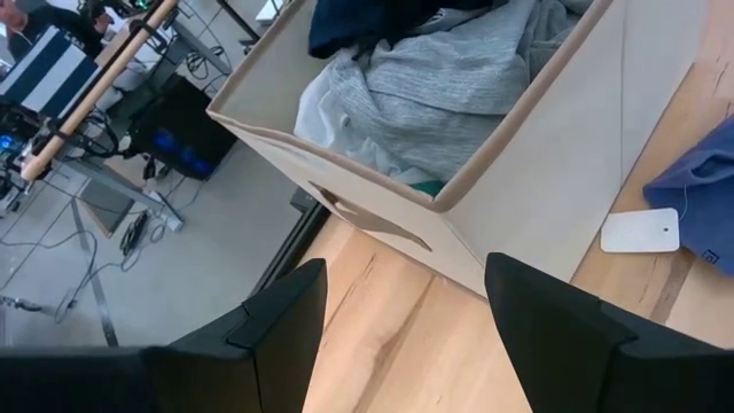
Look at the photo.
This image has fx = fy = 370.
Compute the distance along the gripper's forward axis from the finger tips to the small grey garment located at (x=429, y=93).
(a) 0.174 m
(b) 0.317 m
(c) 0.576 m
a
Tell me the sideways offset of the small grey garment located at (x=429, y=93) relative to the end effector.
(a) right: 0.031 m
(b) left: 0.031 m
a
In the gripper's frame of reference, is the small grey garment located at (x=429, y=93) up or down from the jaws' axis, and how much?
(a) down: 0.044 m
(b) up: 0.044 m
b
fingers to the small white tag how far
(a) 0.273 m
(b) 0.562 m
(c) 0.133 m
a
